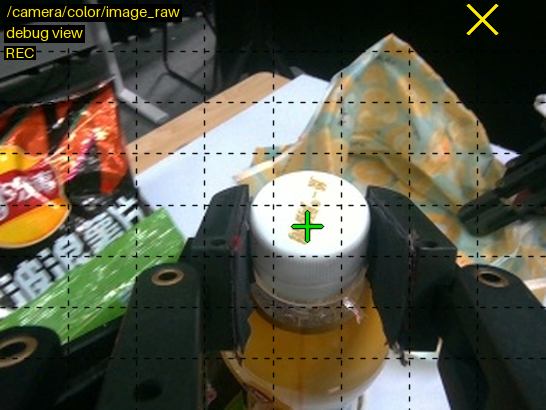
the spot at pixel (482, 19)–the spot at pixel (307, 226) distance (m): 1.243
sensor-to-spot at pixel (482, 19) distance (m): 1.049
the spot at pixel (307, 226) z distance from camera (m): 0.092
